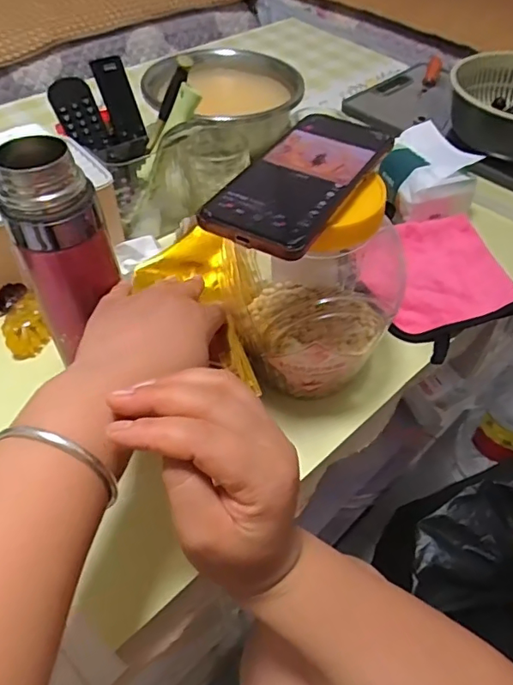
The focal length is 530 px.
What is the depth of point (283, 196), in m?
0.359
